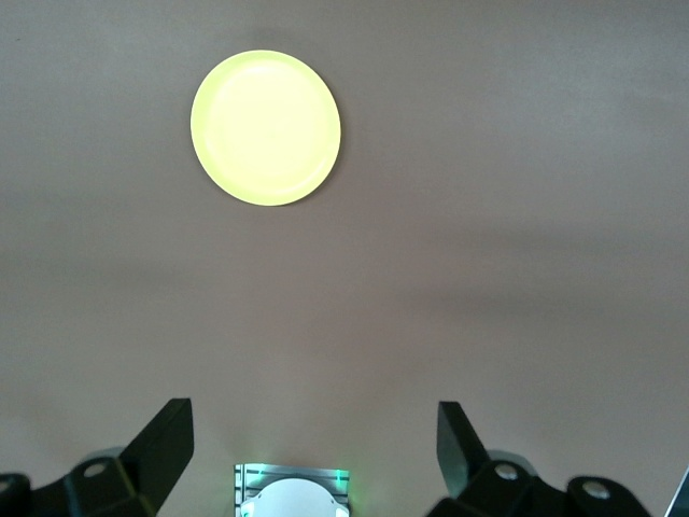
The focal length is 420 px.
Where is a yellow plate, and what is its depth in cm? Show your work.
Location: (264, 110)
Opposite edges: (265, 51), (265, 205)
Apparent size = 205 − 51 = 154 px
Physical size ≈ 18.7 cm
Depth = focal length × physical size ÷ apparent size = 420 × 18.7 ÷ 154 = 51.0 cm
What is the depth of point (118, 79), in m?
0.51
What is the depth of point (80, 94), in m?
0.52
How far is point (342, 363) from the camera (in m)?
0.64
